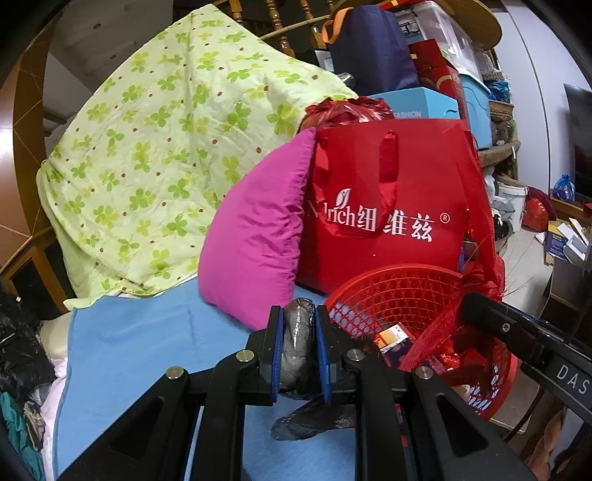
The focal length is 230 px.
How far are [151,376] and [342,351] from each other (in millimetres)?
481

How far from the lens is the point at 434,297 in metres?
0.282

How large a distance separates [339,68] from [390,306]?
0.734 m

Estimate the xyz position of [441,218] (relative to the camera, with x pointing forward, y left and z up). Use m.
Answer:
(0.256, -0.194, 0.047)

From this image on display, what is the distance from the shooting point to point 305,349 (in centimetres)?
10.2

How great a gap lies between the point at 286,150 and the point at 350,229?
182 mm

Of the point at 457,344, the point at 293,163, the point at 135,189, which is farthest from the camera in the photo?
the point at 135,189

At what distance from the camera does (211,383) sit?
0.198 feet

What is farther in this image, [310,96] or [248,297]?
[310,96]

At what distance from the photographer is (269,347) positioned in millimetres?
81

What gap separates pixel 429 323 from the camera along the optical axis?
29.8 centimetres

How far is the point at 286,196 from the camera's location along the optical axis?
0.363m

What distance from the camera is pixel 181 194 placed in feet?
2.918

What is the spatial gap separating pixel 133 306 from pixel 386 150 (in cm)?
80.4

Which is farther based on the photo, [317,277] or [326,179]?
[317,277]

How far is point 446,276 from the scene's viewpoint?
26.3 centimetres

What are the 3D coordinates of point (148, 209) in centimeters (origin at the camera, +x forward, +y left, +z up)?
(84.1, 64.7, 19.3)
